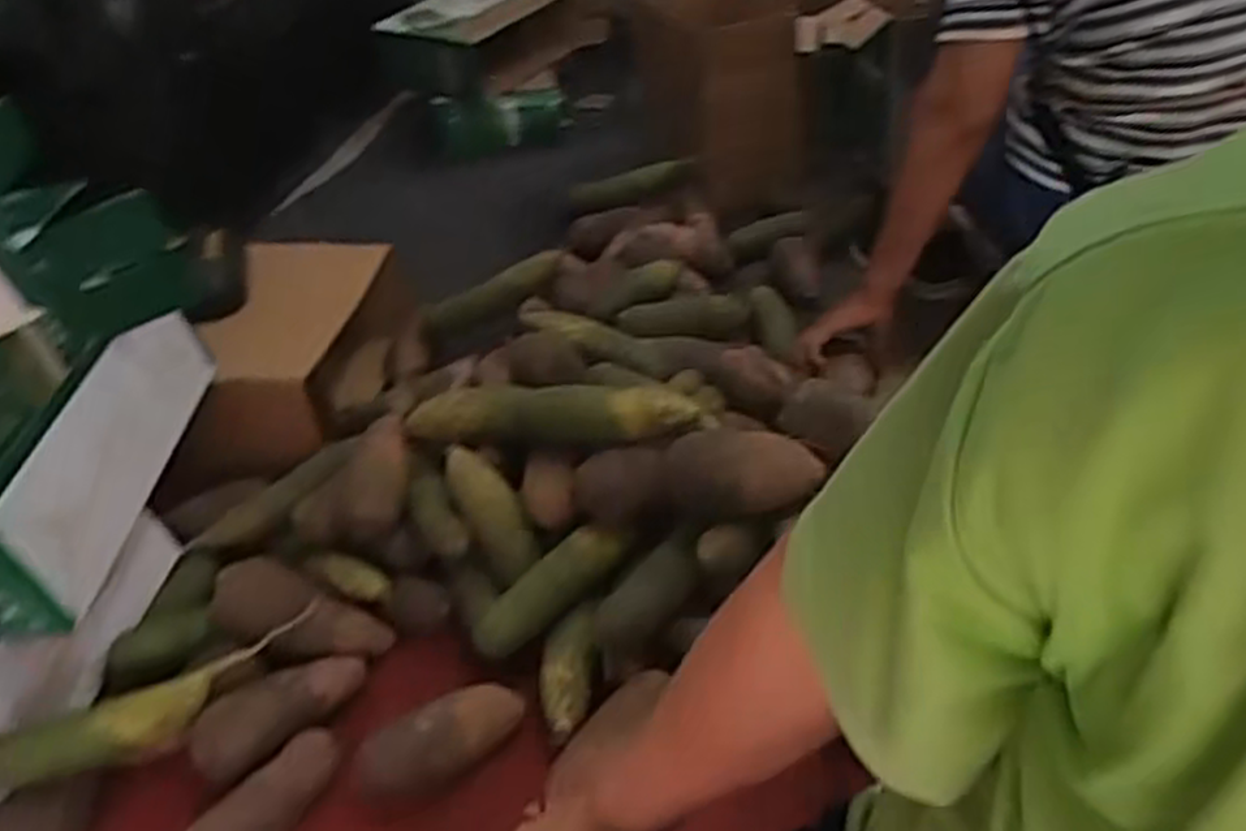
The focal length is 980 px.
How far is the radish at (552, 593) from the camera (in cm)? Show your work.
Endpoints: (476, 652), (618, 530)
True span: about 18.8 cm
Span in the image = sqrt((618 - 476)^2 + (652 - 530)^2) = 187 px
Depth = focal length * true span / span in the image = 980 * 18.8 / 187 = 98.5 cm
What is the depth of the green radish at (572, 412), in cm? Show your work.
Endpoints: (406, 417), (698, 416)
True span: about 31.2 cm
Span in the image = sqrt((698 - 406)^2 + (417 - 416)^2) = 292 px
Depth = focal length * true span / span in the image = 980 * 31.2 / 292 = 104.7 cm
